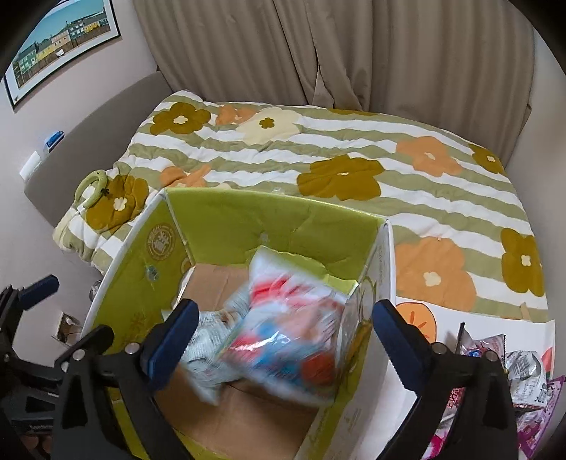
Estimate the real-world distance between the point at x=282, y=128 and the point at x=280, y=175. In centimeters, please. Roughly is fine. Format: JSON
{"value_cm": 31}
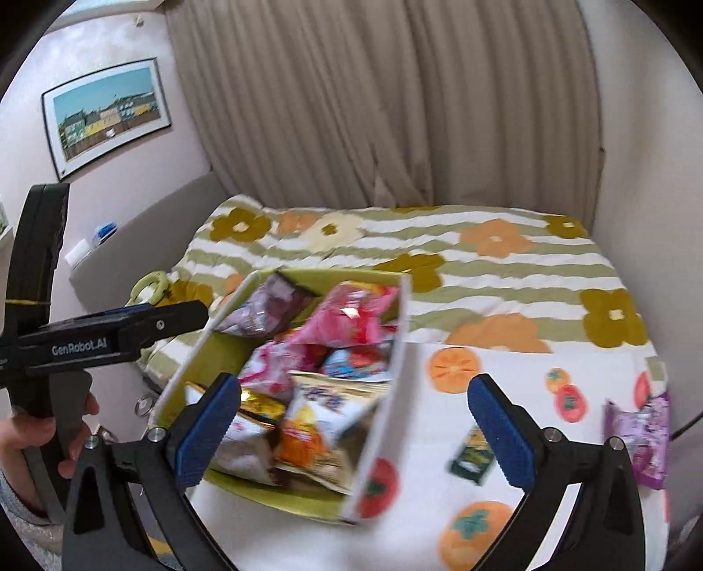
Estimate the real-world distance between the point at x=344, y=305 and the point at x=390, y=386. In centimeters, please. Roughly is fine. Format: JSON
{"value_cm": 12}
